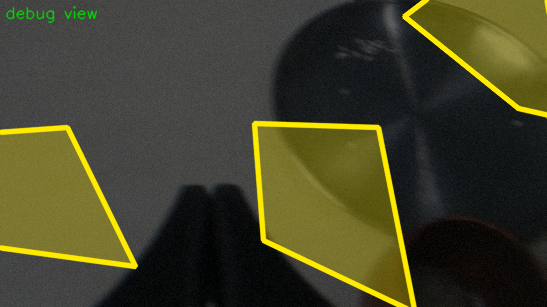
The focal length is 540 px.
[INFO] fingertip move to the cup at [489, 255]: 5.3 inches right; 3.8 inches down; 4.5 inches forward
